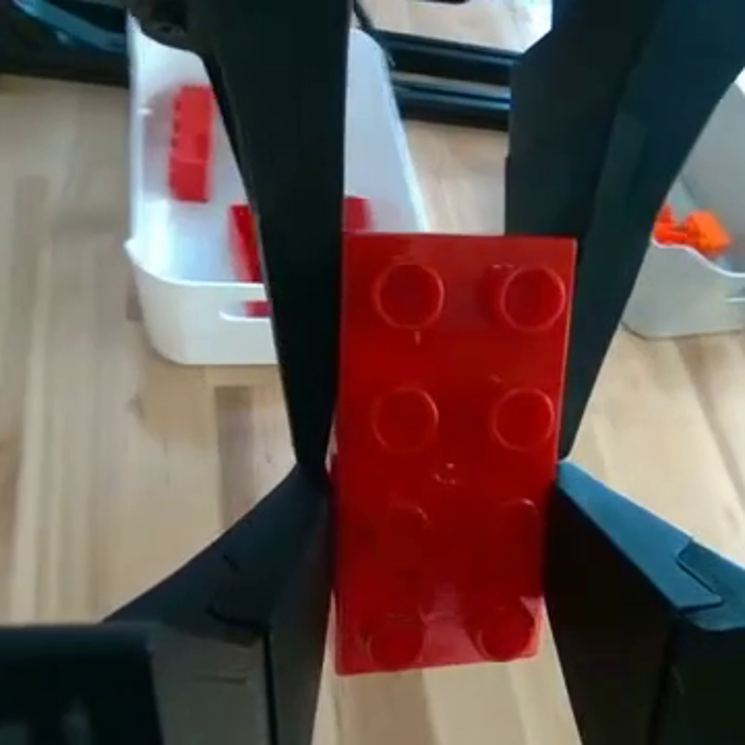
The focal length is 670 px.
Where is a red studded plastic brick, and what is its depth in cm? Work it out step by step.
Location: (454, 299)
Edge pixels: (441, 665), (460, 237)
Size in pixels = sqrt((460 - 441)**2 + (665 - 237)**2) = 428 px
True size ~ 6.1 cm
Distance from the camera = focal length * true size / size in pixels = 670 * 6.1 / 428 = 9.5 cm
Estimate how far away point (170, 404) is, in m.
0.34
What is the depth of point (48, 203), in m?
0.38
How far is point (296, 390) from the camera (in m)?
0.09
